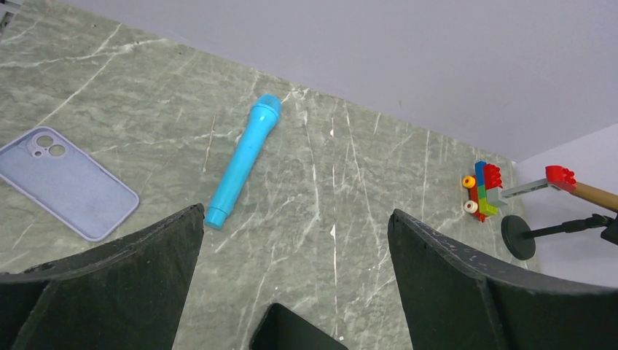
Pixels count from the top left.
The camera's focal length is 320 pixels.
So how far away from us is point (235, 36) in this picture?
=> The depth is 20.6 in.
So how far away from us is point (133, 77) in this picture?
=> The depth is 18.5 in.
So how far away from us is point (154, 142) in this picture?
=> The depth is 17.7 in.
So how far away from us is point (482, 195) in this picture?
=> The depth is 27.7 in.
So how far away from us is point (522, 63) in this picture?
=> The depth is 22.4 in.
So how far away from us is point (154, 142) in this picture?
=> The depth is 17.7 in.
